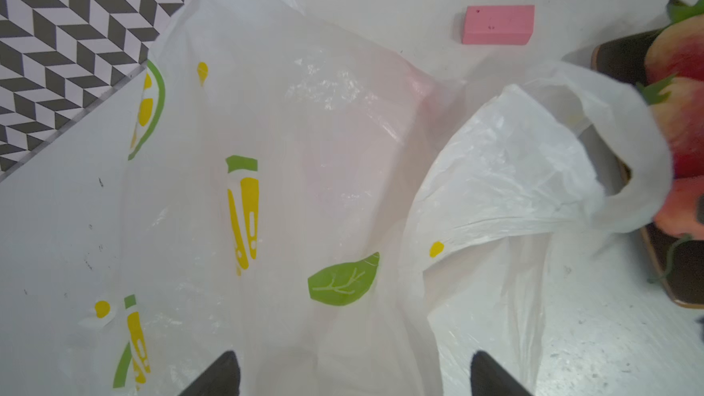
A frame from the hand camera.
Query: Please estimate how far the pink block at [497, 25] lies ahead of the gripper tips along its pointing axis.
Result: Looks like 24.6 cm.
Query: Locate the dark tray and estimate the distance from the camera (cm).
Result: [617, 57], 23.2 cm
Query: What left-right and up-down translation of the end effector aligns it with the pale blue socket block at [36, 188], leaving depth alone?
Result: I can't find the pale blue socket block in this picture.
